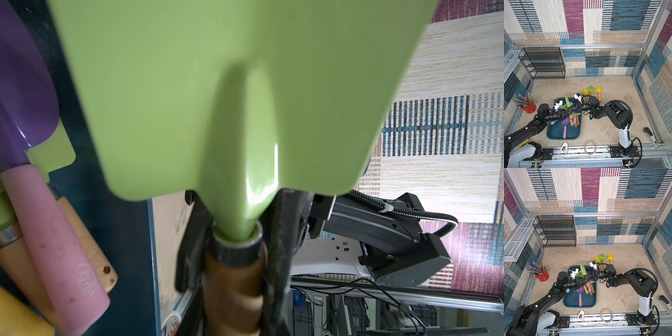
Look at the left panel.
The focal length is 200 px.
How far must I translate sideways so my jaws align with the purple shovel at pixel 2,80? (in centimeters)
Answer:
Just about 15.0 cm left.
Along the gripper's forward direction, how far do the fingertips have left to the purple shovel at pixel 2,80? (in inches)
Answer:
Approx. 3.0 in.
